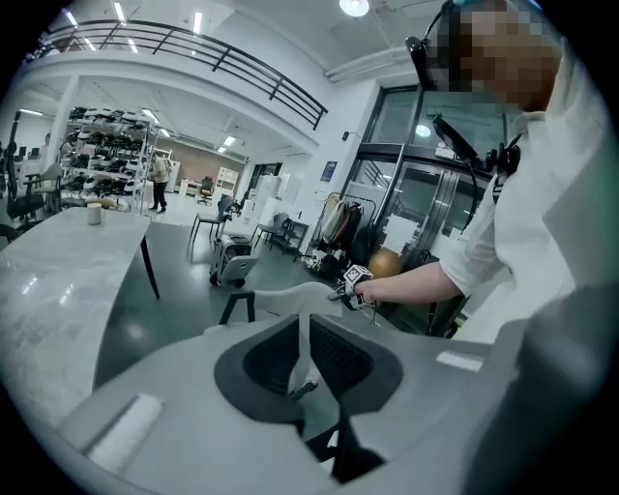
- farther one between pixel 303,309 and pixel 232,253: pixel 232,253
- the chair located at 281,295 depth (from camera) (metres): 0.70
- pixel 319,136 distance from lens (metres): 2.93
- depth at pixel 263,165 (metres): 4.81
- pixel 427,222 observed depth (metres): 1.69
